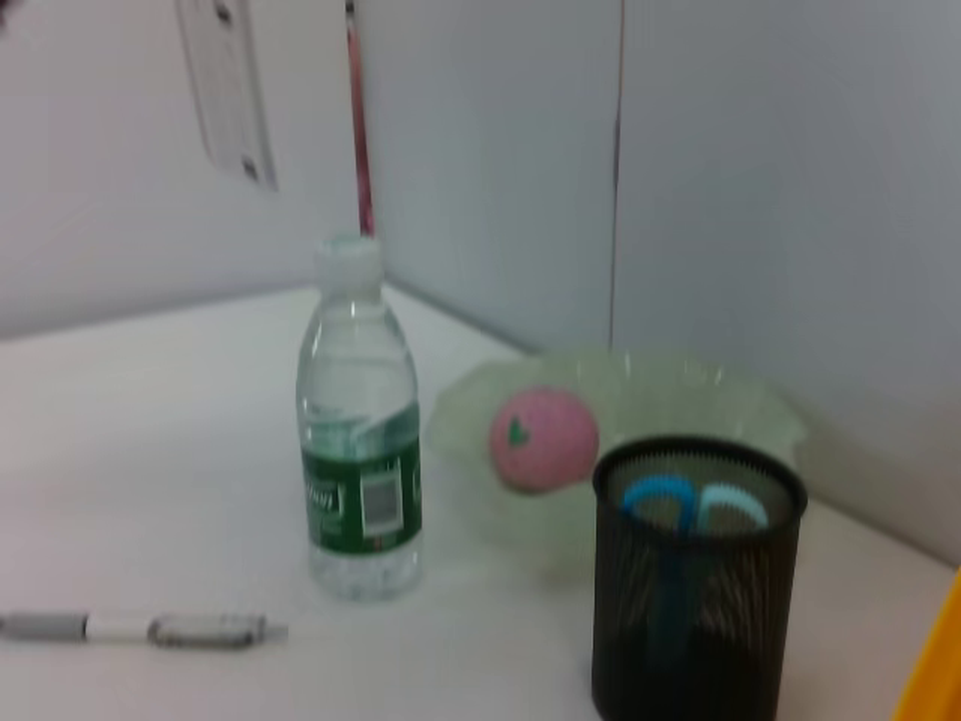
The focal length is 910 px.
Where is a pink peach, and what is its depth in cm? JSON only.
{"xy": [544, 440], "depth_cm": 53.7}
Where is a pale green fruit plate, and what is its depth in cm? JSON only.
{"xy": [751, 404], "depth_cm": 56.5}
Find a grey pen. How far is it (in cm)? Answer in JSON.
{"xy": [143, 627], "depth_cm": 44.5}
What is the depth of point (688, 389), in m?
0.603
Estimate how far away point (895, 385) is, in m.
0.499
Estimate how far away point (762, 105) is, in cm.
52.8
